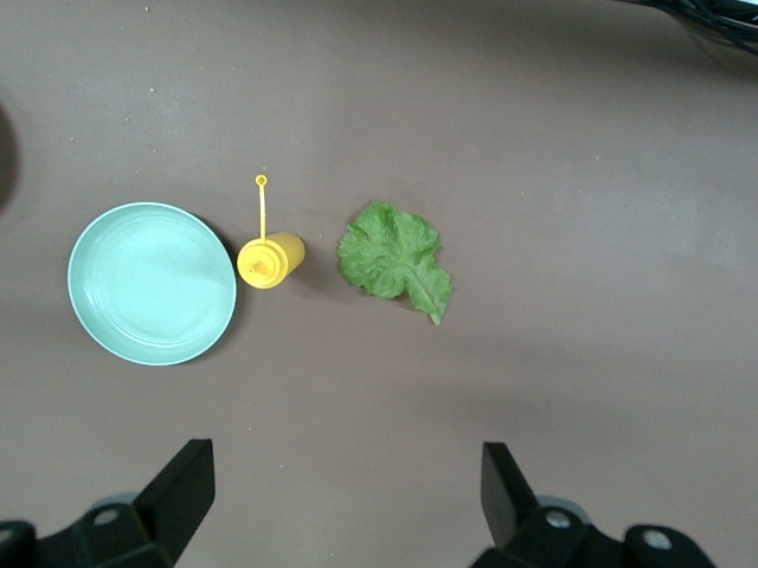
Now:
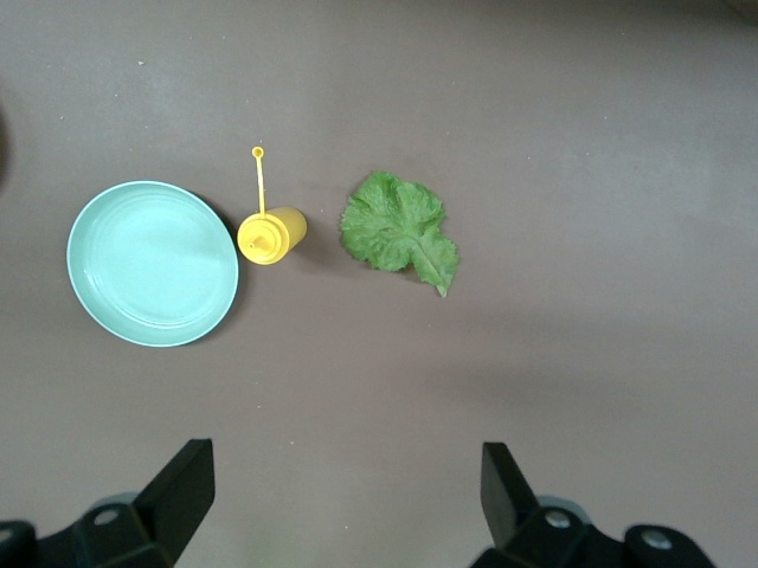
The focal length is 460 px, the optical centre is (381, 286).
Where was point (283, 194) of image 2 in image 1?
[284, 220]
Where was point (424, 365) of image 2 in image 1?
[416, 391]
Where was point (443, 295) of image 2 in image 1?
[436, 323]
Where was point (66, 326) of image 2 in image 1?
[62, 341]
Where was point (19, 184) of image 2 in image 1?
[26, 200]
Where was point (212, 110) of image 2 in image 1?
[218, 137]
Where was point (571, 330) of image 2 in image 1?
[561, 362]
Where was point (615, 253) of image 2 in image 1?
[605, 288]
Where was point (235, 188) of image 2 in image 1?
[237, 213]
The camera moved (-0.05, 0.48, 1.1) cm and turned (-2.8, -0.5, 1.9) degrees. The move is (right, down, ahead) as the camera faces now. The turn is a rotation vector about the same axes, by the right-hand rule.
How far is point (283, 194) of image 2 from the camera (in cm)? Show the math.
Same point in image 1: (284, 220)
Lens distortion: small
With the camera's turn undone = (284, 220) rotated by (2.8, 0.5, -1.9) degrees = (285, 200)
Parallax in y = 200 − 194 = 6 px, too small to triangulate
Depth by eye ≈ 54.8 cm
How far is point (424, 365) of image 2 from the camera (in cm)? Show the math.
Same point in image 1: (416, 391)
Lens distortion: small
With the camera's turn undone = (416, 391) rotated by (2.8, 0.5, -1.9) degrees = (423, 366)
Parallax in x = 423 − 424 = -1 px, too small to triangulate
Depth by eye ≈ 59.2 cm
